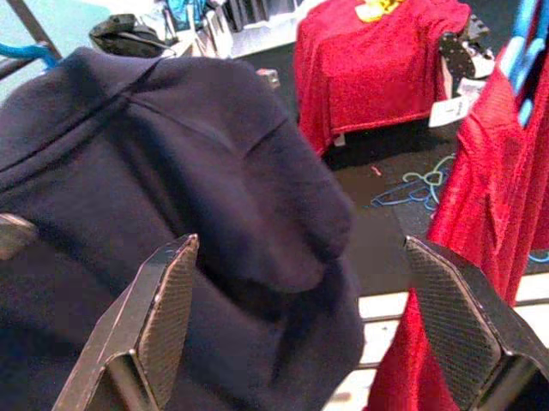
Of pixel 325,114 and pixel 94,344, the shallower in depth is pixel 94,344.
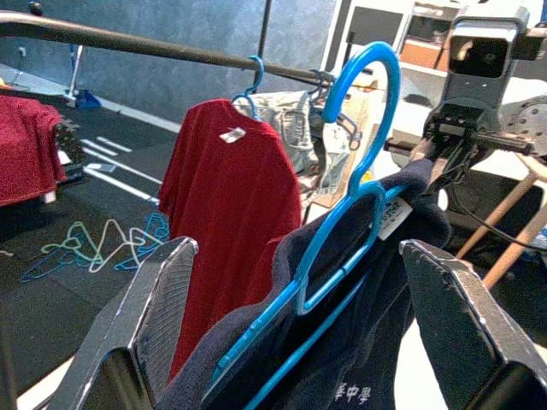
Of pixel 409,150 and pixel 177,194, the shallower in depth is pixel 409,150.
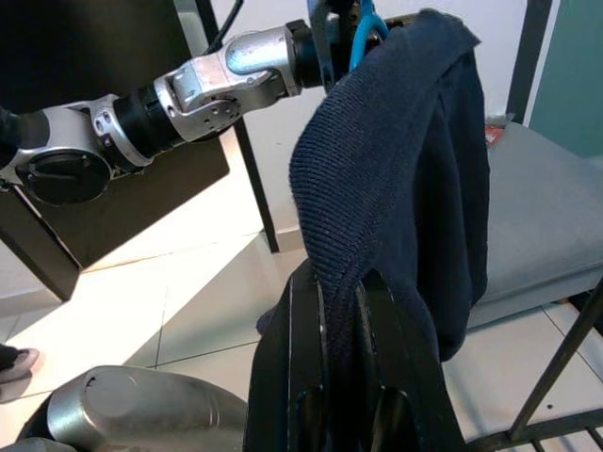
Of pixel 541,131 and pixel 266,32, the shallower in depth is pixel 266,32.
